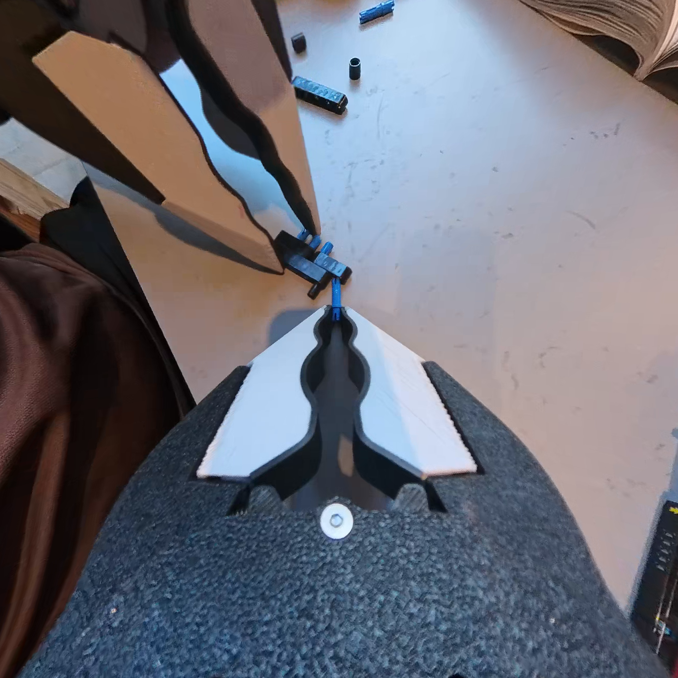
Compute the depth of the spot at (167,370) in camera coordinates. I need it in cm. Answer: 24.0 cm.
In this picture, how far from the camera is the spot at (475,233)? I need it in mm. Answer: 159 mm.
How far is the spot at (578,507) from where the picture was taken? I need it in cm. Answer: 12.8 cm.
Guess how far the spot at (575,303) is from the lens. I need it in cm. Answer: 14.7 cm.
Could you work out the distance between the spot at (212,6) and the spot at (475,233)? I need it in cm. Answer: 14.3 cm.
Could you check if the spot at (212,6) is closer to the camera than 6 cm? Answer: No.
